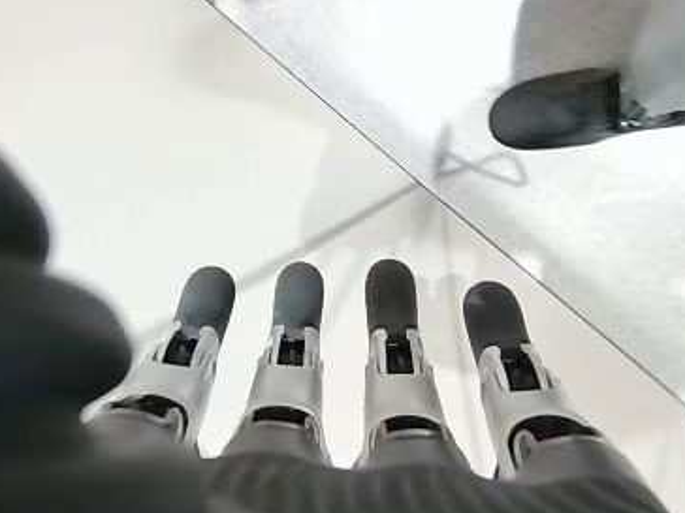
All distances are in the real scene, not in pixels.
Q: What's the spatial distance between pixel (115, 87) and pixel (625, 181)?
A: 42.8 centimetres
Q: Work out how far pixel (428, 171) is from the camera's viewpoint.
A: 56.4 centimetres
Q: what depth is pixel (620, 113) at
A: 48.0 centimetres
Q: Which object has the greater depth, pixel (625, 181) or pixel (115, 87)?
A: pixel (625, 181)
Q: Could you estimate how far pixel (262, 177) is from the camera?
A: 34.4 centimetres
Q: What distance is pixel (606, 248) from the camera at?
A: 53.2 centimetres
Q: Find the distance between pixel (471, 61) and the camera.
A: 53.7 centimetres
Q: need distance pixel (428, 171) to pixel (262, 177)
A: 25.8 centimetres
